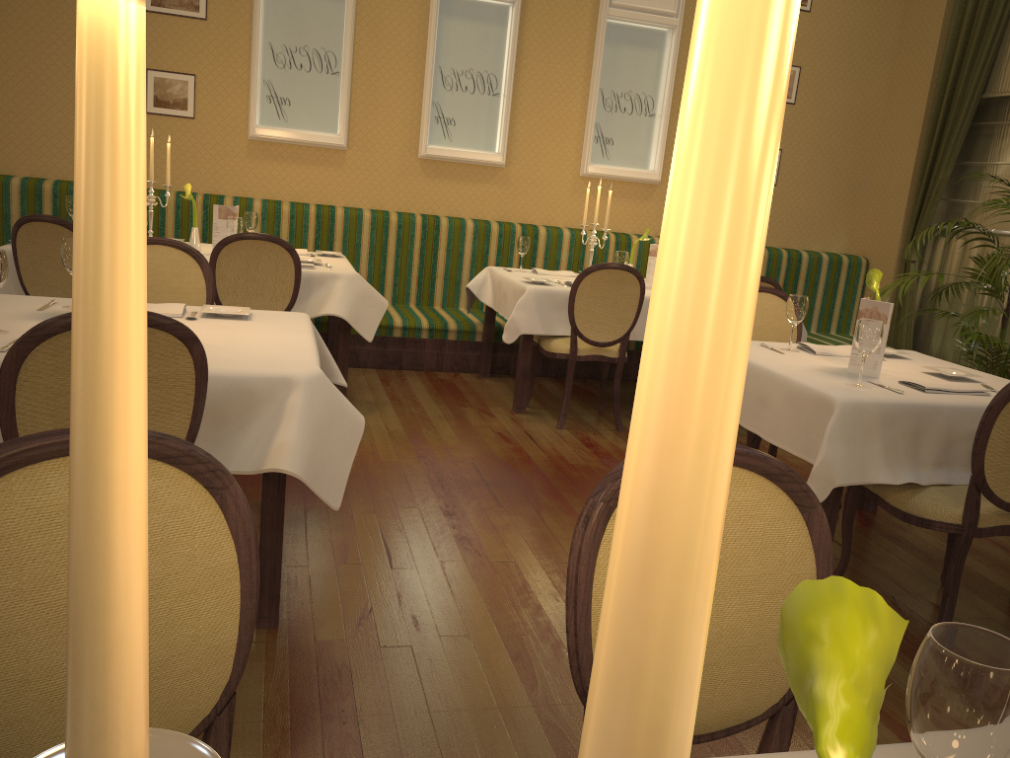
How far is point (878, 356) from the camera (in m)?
3.184
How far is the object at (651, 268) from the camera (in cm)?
560.9
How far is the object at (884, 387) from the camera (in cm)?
300.8
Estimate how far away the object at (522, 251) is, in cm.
575.1
